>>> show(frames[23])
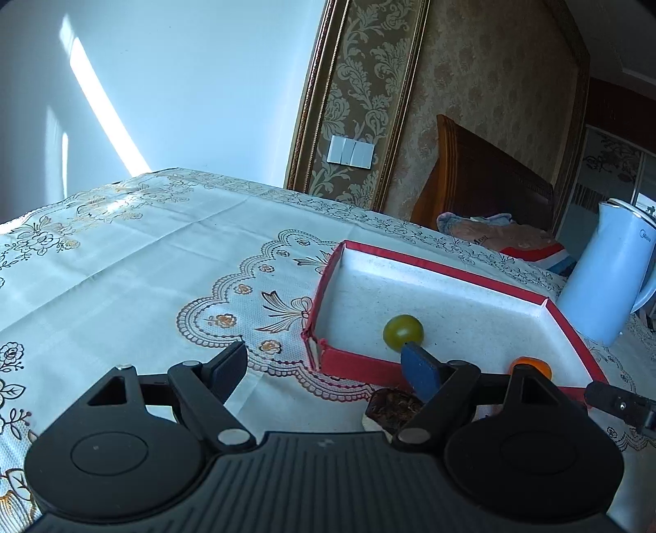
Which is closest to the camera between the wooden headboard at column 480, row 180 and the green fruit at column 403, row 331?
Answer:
The green fruit
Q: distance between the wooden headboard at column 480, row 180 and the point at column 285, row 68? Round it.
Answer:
1.06 metres
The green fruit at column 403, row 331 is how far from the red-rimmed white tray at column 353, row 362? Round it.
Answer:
0.06 metres
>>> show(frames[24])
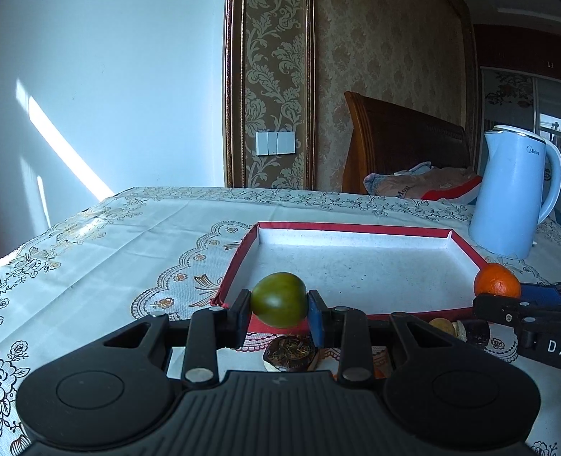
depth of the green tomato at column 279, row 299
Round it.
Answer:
0.14 metres
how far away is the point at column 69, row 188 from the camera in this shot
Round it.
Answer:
0.71 metres
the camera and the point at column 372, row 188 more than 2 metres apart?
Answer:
No
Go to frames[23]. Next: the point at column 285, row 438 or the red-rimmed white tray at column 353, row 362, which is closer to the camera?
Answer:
The point at column 285, row 438
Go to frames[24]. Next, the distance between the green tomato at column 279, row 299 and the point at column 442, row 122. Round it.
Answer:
2.31 metres
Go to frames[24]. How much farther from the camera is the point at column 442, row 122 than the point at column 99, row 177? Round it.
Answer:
1.03 metres
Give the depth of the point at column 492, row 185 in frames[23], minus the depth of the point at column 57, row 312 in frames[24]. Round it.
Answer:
1.18 metres
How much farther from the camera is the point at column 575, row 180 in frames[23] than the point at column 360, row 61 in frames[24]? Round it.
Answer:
1.31 metres
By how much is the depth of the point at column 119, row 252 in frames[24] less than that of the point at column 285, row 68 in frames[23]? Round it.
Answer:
0.38 metres
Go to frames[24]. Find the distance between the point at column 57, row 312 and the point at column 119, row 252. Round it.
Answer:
0.16 metres
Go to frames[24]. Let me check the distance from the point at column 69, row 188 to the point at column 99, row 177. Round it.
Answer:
0.13 metres
